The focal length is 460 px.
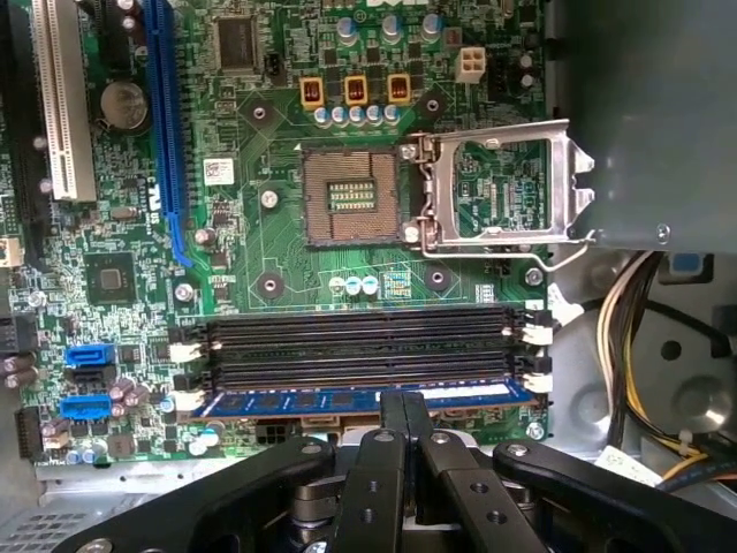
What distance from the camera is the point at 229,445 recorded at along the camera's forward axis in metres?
0.212

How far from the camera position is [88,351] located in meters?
0.201

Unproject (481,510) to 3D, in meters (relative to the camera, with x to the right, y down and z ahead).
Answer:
(0.020, 0.041, 0.082)

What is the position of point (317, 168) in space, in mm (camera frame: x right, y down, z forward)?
(-23, -49, 198)

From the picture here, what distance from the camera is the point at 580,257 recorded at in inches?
8.40

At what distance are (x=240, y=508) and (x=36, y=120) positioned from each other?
190mm

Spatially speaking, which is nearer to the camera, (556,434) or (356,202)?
(356,202)

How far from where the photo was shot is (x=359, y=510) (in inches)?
3.22

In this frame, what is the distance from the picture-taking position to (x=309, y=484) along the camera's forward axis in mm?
105

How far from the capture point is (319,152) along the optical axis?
0.196 metres

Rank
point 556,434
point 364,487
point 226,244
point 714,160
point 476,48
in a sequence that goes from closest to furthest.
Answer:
point 364,487
point 714,160
point 476,48
point 226,244
point 556,434

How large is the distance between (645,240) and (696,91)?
0.148ft

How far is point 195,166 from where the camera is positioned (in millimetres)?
199

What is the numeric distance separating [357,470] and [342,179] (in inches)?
5.20

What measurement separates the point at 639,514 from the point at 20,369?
0.775ft

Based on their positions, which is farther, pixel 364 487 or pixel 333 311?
pixel 333 311

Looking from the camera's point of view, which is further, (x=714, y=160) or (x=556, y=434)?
(x=556, y=434)

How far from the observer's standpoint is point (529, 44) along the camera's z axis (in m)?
0.191

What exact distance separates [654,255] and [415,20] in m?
0.143

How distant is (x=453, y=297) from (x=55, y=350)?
18.4cm

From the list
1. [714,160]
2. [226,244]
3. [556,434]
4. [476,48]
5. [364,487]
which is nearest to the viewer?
[364,487]

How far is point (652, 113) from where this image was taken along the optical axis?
14.0 centimetres

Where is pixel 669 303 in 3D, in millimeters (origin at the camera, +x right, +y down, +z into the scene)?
(144, 10, 217)
